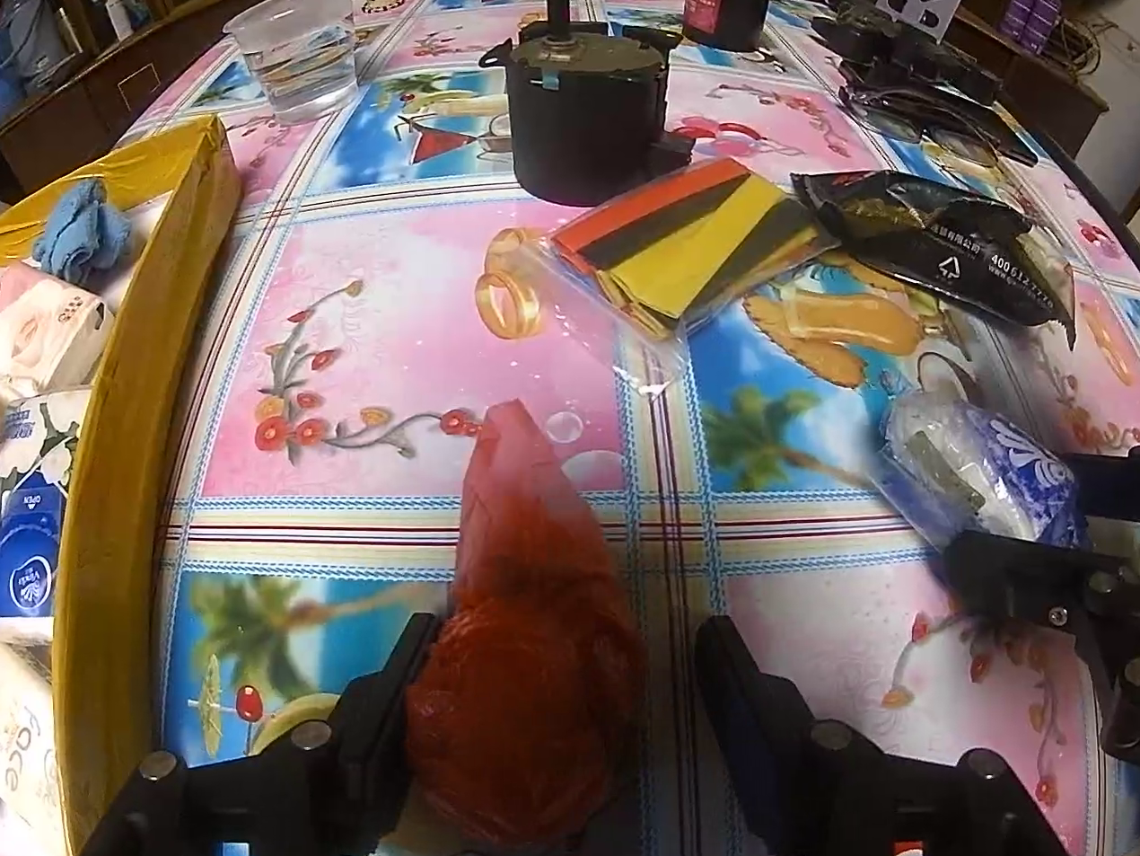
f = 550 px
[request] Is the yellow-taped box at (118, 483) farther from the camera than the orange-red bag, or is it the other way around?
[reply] yellow-taped box
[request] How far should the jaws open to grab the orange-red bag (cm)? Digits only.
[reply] 3.5
